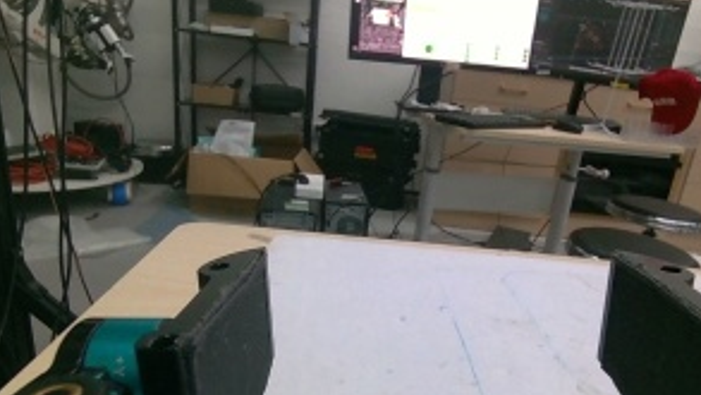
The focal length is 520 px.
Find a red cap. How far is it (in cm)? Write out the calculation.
Position in the image: (673, 89)
Opposite edges: (642, 79), (694, 112)
Span in pixels = sqrt((694 - 642)^2 + (112 - 79)^2) = 62 px
Actual span: about 19.3 cm
Distance from the camera = focal length * actual span / span in pixels = 520 * 19.3 / 62 = 161.9 cm
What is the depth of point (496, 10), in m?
1.671
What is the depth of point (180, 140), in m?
2.872
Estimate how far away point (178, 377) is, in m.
0.068
